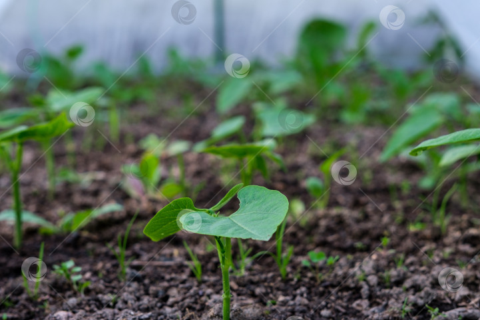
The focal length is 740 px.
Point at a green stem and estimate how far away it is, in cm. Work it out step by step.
Pixel: (16, 196)
Edges: (18, 143), (18, 248)
Span in the image = 248 - 143 = 105 px
True span ~ 8.9 cm
Depth = focal length * true span / span in the image = 740 * 8.9 / 105 = 62.7 cm
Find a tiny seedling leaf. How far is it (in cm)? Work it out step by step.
Pixel: (412, 131)
Edges: (379, 159), (437, 110)
Span in the image = sqrt((437 - 379)**2 + (159 - 110)**2) = 76 px
True span ~ 7.2 cm
Depth = focal length * true span / span in the image = 740 * 7.2 / 76 = 70.1 cm
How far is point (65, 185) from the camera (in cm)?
81.2
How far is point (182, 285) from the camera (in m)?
0.592
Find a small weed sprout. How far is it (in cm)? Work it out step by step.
Pixel: (122, 249)
Edges: (118, 278), (135, 211)
Span in the image = sqrt((135 - 118)**2 + (278 - 211)**2) = 69 px
True span ~ 5.6 cm
Depth = focal length * true span / span in the image = 740 * 5.6 / 69 = 60.1 cm
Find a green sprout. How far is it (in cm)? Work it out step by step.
Pixel: (224, 228)
Edges: (151, 239), (285, 213)
Span in the image = sqrt((285 - 151)**2 + (239 - 213)**2) = 136 px
True span ~ 8.8 cm
Depth = focal length * true span / span in the image = 740 * 8.8 / 136 = 47.9 cm
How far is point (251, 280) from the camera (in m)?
0.595
